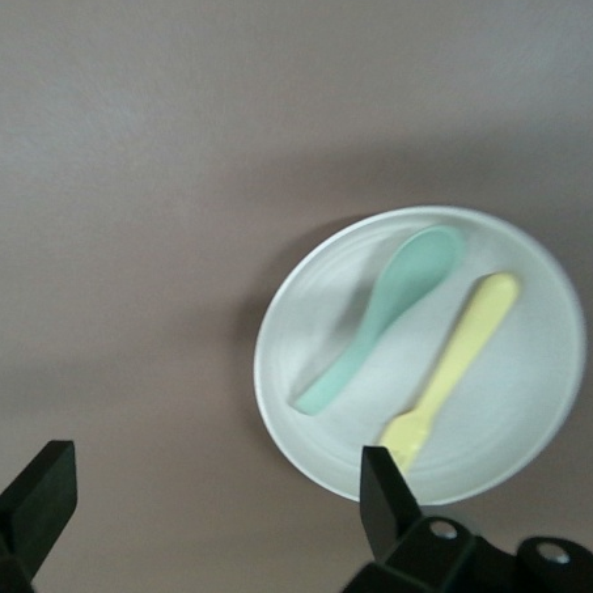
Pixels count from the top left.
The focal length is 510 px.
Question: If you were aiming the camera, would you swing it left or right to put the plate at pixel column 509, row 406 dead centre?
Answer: Right.

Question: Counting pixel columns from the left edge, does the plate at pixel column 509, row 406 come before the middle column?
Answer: No.

